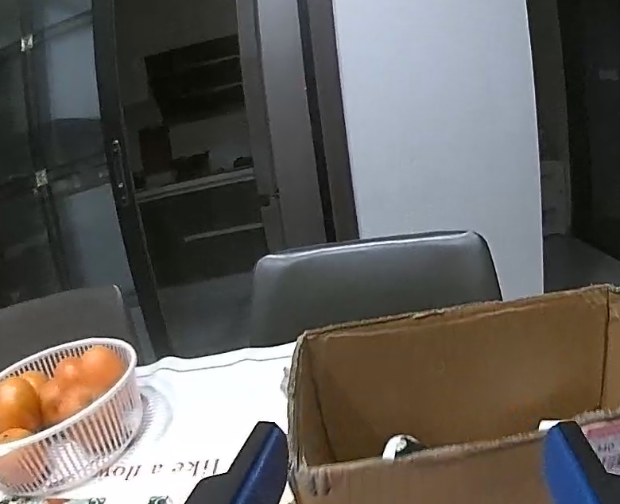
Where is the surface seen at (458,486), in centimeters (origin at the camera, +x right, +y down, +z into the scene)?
(6.1, 10.2, 18.7)

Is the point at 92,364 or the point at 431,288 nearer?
the point at 92,364

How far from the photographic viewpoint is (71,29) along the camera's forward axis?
1.46 m

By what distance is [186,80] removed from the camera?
11.170 feet

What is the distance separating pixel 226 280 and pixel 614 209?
2.68 metres

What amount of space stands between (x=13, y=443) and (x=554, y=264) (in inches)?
120.74

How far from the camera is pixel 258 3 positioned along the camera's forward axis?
5.002 ft

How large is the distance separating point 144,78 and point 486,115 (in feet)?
9.40

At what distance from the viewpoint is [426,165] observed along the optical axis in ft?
4.66

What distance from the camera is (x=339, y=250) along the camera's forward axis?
28.81 inches

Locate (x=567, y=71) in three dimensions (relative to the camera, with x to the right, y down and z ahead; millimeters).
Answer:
(1815, -1398, 3074)

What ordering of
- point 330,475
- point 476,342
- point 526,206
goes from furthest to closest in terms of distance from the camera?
1. point 526,206
2. point 476,342
3. point 330,475

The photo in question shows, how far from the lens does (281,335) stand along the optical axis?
0.71m

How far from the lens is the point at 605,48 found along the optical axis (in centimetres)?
249.7

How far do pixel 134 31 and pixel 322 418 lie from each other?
145.81 inches

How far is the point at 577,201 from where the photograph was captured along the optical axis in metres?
3.22

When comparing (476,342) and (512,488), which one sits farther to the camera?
(476,342)

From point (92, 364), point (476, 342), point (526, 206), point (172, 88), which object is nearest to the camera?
point (476, 342)

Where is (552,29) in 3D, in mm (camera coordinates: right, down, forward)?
(1716, -1739, 3087)

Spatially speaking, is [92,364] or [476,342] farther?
[92,364]

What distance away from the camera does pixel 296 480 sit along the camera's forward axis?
194mm

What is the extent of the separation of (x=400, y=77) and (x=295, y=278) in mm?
883

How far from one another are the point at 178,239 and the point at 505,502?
11.276ft
